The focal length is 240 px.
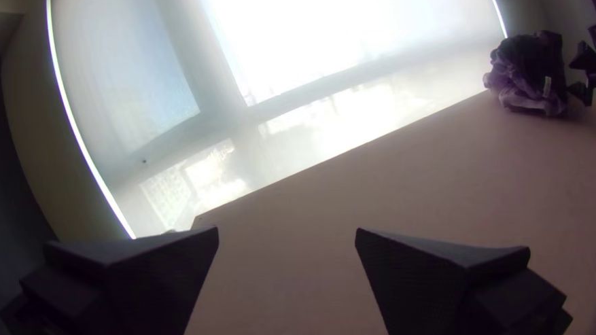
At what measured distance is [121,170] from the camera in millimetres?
643

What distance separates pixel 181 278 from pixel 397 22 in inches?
34.37

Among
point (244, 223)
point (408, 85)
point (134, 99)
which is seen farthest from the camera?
point (408, 85)

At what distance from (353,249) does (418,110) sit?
2.137ft

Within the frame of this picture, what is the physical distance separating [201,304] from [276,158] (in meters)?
0.503

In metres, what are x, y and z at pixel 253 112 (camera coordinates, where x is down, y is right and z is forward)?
(-0.162, -0.128, 0.665)

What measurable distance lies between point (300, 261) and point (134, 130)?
26.60 inches

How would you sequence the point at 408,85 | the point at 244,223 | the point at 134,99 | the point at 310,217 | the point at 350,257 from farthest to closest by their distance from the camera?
the point at 408,85
the point at 134,99
the point at 244,223
the point at 310,217
the point at 350,257

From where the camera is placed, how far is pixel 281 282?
0.847 ft

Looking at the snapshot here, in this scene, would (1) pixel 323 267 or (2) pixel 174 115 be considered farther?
(2) pixel 174 115

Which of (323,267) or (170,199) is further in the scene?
(170,199)

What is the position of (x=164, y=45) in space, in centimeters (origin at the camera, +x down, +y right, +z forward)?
(-38.4, -40.5, 56.8)

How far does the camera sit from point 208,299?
10.42 inches

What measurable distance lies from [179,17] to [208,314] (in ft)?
2.528

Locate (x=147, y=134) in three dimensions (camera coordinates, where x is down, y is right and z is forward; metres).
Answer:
(-0.110, -0.477, 0.630)

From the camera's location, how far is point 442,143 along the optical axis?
0.401m

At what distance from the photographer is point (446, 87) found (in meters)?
0.714

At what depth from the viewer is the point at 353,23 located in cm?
62.8

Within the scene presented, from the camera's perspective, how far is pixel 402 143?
0.473 meters

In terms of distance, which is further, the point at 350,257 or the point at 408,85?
the point at 408,85

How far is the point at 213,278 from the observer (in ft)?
1.001

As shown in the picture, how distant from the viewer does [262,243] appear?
0.348m

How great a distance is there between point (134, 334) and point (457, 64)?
3.441 feet
